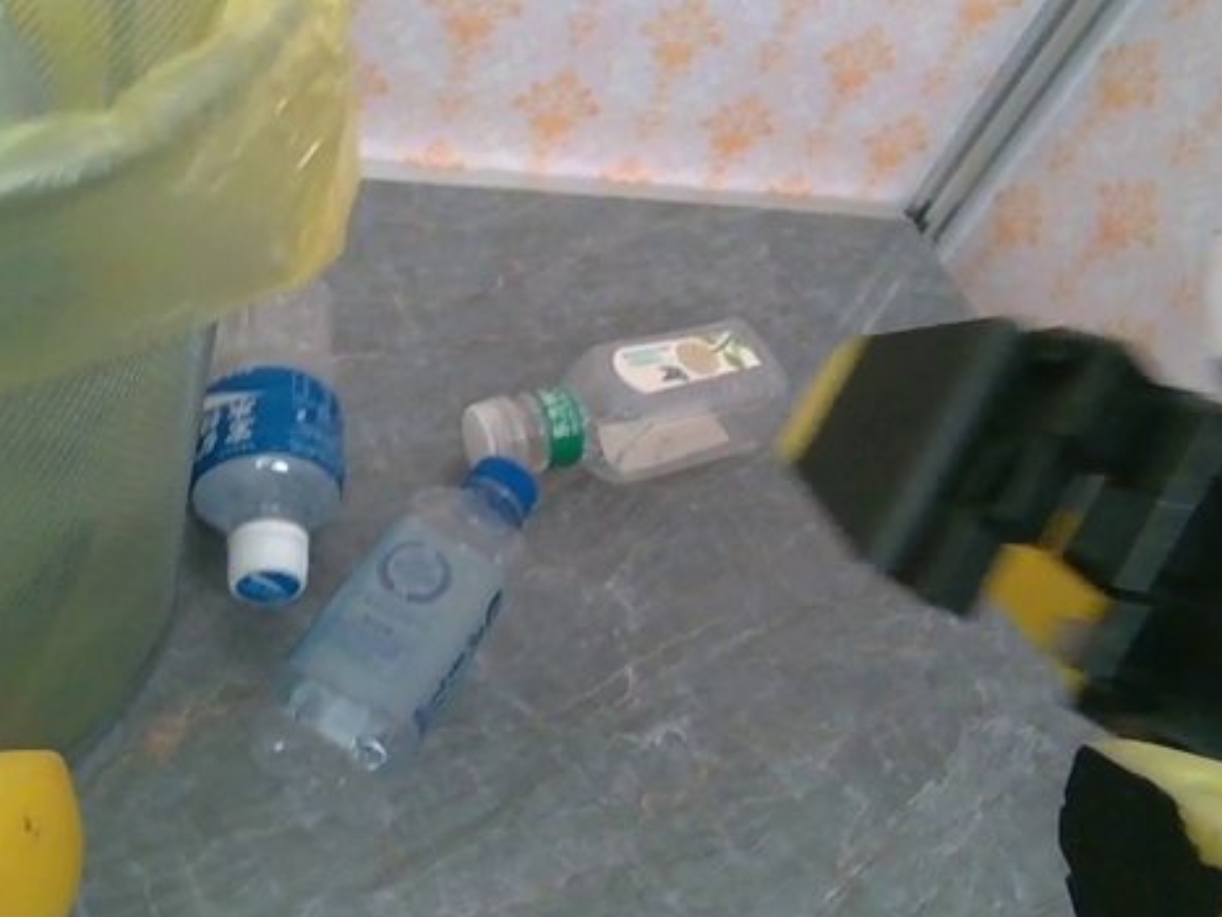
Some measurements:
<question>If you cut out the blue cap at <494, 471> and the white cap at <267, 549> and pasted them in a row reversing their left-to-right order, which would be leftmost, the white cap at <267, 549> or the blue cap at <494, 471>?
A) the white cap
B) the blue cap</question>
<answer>B</answer>
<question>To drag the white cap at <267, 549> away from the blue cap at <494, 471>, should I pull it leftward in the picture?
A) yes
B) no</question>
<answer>A</answer>
